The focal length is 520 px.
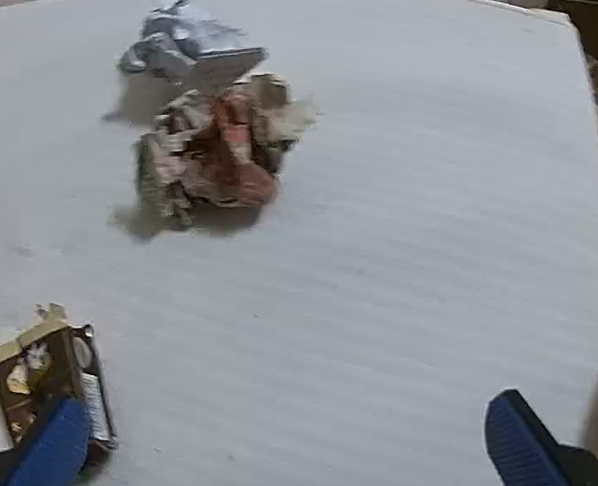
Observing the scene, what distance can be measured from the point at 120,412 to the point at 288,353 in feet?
0.285

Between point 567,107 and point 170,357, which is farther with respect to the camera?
point 567,107

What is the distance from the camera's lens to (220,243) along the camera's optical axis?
10.60 inches

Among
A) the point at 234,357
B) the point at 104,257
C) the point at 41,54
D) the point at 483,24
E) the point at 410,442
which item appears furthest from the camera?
the point at 41,54

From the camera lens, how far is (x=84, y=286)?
10.42 inches

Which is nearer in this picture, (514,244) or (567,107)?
(514,244)

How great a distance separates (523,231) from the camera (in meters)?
0.256

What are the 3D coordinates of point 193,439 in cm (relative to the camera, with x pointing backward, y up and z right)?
(-22.3, -9.0, -4.8)

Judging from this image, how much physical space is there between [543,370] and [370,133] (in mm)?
160

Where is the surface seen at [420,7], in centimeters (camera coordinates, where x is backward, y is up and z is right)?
(-34.3, 17.1, 8.8)

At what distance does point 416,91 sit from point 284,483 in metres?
0.233

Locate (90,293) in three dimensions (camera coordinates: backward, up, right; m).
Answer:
(-0.262, -0.027, -0.111)

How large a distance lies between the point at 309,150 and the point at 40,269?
169 millimetres

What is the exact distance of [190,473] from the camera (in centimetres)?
21.6

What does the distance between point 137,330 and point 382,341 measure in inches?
4.75

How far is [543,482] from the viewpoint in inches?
3.24

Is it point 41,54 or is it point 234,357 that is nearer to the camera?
point 234,357

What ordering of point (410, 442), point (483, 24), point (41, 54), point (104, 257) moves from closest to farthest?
point (410, 442) → point (104, 257) → point (483, 24) → point (41, 54)

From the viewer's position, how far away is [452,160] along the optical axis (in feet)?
0.919

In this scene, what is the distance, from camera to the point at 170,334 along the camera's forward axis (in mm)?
248

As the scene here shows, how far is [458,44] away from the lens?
32.2 cm

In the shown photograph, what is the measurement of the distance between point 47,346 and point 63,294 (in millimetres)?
47

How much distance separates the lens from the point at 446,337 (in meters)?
0.235
